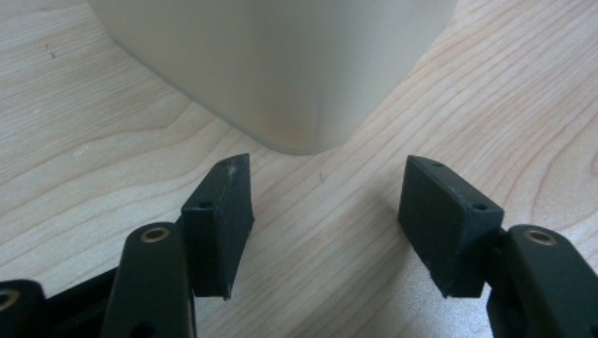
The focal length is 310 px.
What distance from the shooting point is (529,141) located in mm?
123

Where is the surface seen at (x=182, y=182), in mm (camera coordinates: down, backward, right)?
(5, -113, -43)

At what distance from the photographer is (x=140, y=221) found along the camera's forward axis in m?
0.11

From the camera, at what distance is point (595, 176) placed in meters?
0.12

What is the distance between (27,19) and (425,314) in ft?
0.74

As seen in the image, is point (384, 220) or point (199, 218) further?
point (384, 220)

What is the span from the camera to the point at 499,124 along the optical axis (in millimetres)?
127

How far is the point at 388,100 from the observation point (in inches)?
5.22

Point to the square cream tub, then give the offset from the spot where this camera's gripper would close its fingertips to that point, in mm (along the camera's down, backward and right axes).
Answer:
(282, 64), offset (-35, 34, -14)

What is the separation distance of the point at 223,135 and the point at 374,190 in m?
0.06

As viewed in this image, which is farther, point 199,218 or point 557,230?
point 557,230

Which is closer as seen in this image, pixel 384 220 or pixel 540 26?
pixel 384 220

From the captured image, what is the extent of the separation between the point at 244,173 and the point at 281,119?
2.3 cm

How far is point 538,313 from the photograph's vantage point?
0.05m

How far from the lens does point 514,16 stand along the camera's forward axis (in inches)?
6.30

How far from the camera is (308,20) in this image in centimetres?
6.7

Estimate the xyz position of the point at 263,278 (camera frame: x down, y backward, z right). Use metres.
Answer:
(0.035, -0.098, -0.012)

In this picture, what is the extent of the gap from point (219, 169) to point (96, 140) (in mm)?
72
